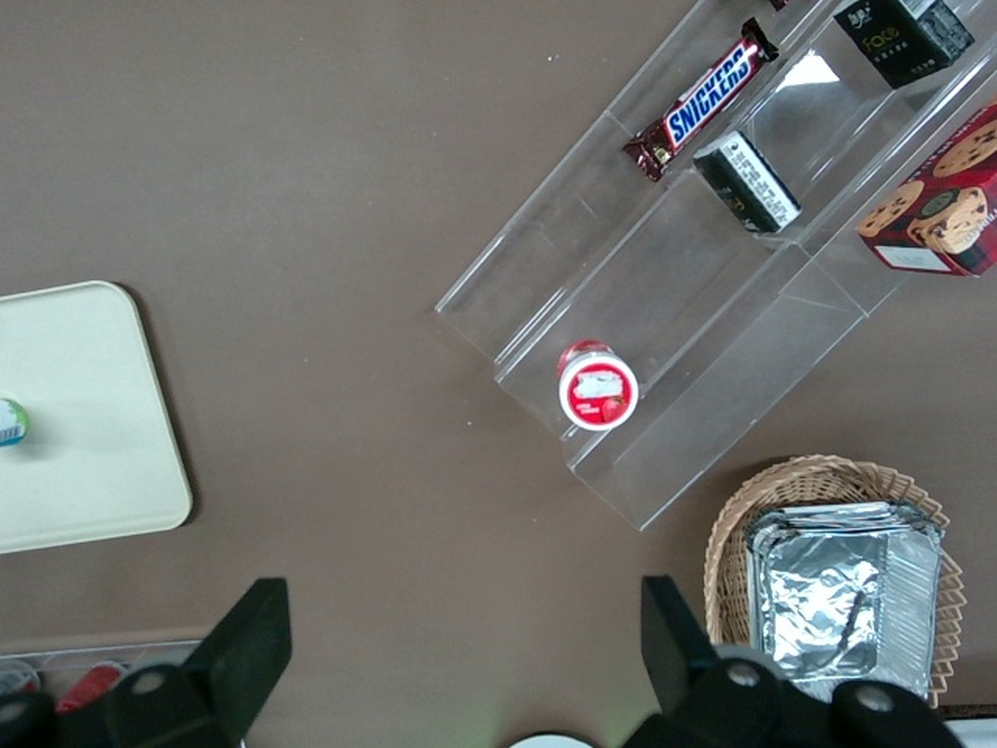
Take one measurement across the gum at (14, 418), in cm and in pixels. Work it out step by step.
Real span ≈ 4.5 cm
Opposite edges: (14, 401), (14, 444)
Apparent span = 444 − 401 = 43 px
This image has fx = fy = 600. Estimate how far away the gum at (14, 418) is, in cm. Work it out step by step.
Depth = focal length × real span ÷ apparent span = 600 × 4.5 ÷ 43 = 62.8 cm
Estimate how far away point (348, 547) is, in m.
0.642
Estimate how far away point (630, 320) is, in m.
0.577
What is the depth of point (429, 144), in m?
0.553
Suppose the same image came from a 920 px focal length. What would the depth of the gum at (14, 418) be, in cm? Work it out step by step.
Depth = focal length × real span ÷ apparent span = 920 × 4.5 ÷ 43 = 96.3 cm
